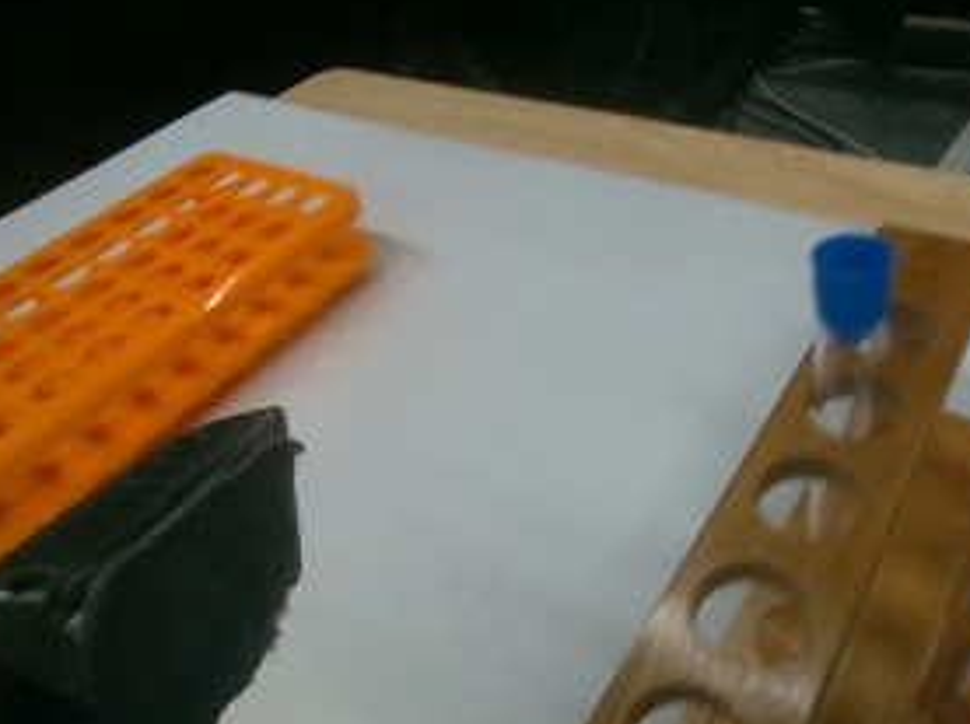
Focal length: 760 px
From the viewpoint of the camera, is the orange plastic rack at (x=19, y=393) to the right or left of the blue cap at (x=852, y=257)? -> Left.
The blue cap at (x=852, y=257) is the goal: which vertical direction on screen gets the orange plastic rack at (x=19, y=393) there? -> Up.
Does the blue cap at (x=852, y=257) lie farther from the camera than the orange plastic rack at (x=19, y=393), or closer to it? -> Closer.
